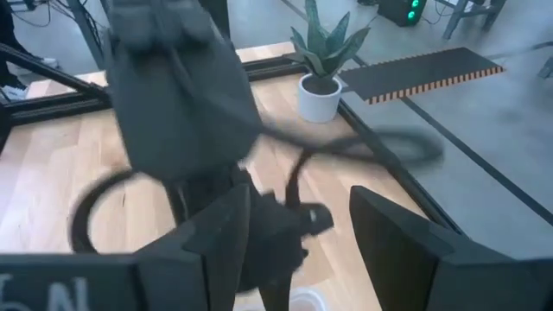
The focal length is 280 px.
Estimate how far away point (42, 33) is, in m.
2.713
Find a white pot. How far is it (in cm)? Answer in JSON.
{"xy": [317, 104], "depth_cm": 61.2}
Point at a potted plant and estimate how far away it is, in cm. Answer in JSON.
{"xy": [327, 50], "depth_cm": 54.3}
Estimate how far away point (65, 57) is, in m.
2.406
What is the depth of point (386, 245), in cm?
7.9
